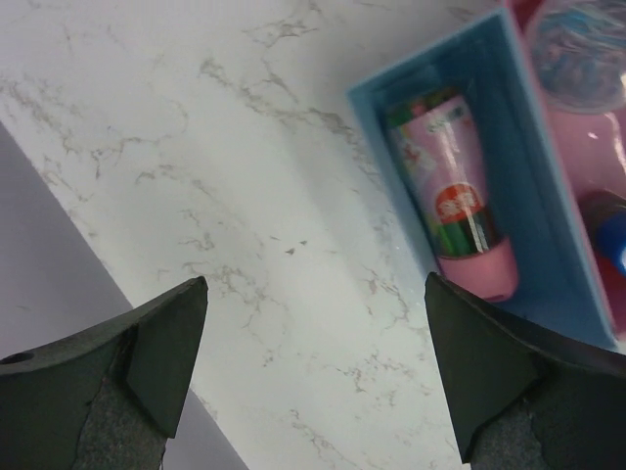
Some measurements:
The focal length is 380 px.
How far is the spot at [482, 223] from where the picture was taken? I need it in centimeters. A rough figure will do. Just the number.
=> 21
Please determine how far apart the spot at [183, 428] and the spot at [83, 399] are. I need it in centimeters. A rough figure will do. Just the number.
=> 36
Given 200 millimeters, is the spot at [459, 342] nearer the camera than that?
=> Yes.
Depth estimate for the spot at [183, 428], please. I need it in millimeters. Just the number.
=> 383
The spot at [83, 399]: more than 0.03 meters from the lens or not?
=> Yes.
